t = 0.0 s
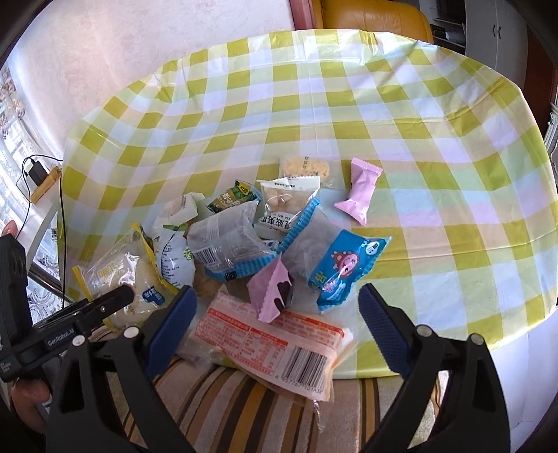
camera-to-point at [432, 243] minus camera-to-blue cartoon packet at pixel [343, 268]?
The point at [432, 243] is 3.4cm farther back.
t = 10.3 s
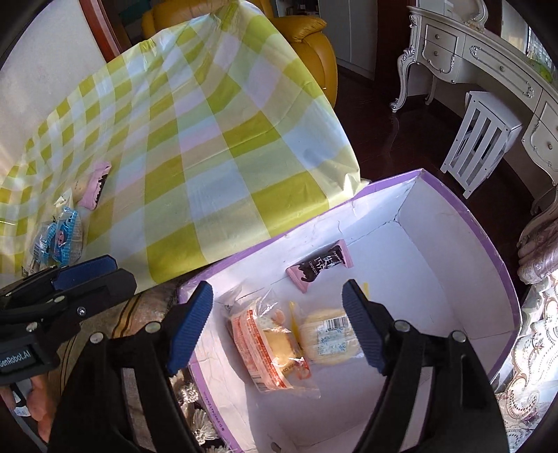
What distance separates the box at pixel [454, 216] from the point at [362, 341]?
It's about 21.0cm.
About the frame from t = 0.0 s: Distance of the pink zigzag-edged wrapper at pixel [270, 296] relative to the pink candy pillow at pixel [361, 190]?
Somewhere around 15.1cm.
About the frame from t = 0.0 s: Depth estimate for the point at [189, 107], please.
That's 43.6cm.
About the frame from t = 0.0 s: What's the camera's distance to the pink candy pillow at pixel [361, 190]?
The camera is 20.7cm from the pink candy pillow at pixel [361, 190].
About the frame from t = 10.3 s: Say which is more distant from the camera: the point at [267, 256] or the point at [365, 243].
The point at [365, 243], by depth.
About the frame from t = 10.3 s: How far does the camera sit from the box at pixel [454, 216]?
That's 18.9cm.
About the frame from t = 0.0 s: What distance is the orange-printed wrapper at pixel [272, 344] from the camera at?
Looks like 11.6cm.
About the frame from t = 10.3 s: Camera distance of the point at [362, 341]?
The depth is 8.1cm.
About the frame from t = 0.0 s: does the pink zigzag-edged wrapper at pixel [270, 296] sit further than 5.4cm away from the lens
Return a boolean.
True
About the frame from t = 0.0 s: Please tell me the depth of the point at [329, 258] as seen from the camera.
15.0cm from the camera.
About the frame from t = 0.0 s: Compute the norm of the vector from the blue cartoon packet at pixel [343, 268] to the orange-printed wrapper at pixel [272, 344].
Somewhere around 7.2cm.
